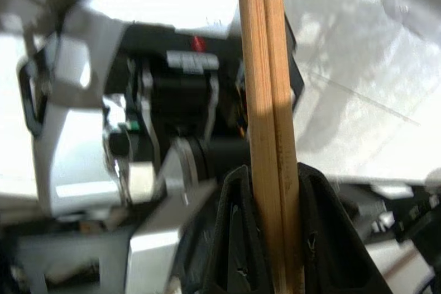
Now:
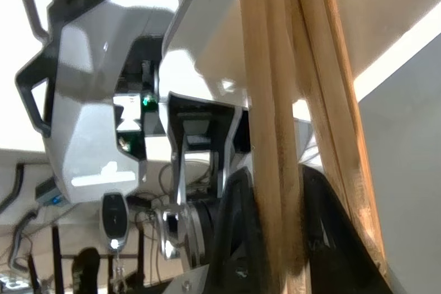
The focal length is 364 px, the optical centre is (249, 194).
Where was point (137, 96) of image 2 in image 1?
[122, 97]
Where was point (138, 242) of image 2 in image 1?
out of view
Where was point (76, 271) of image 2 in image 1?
out of view
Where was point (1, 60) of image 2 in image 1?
out of view
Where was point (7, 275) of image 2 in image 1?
out of view
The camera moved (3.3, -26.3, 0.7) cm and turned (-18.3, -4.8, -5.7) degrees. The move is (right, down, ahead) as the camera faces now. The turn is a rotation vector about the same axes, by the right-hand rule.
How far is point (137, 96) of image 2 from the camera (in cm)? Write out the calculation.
Match in image 1: (122, 97)
Lens distortion: small
With the camera's turn undone = (122, 97) rotated by (18.3, 4.8, 5.7) degrees = (156, -53)
Shift in y = -53 - 96 = -149 px
Pixels from centre = -53 - 194 = -247 px
Depth = (focal length × move down - pixels from centre × move ahead) / shift = (364 × (-26.3) - (-247) × 0.7) / (-149) = (-9573.2 - (-172.9)) / (-149) = -9400.3 / (-149) = 63.1 cm
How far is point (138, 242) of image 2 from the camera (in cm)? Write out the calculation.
Match in image 1: out of view, so can't triangulate
Depth by eye ≈ 159.4 cm
